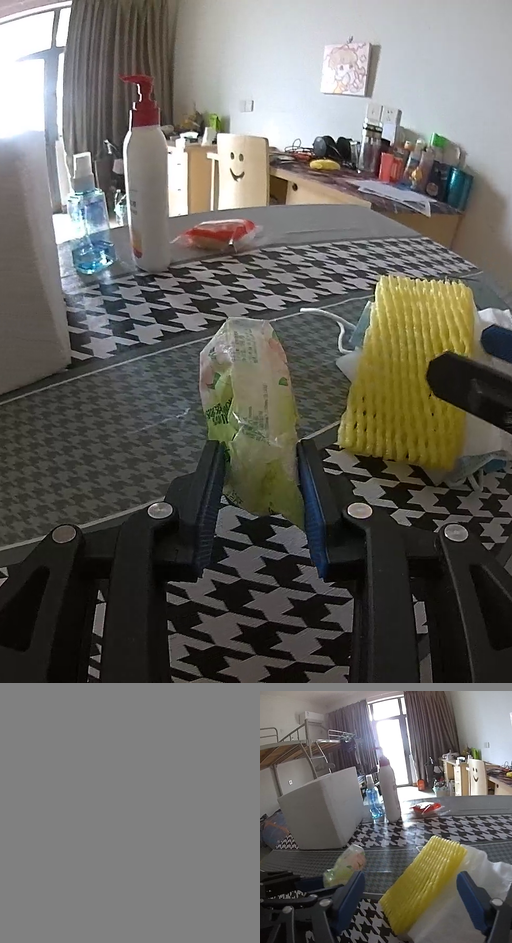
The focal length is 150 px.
1. Range to the spot at x=348, y=777?
36.6 centimetres
2. Checking: how far is the white tissue at pixel x=455, y=924 from the spot at x=317, y=818?
30.7 centimetres
3. What's the straight distance from the spot at x=348, y=777 over to the spot at x=494, y=738?
200.1 centimetres
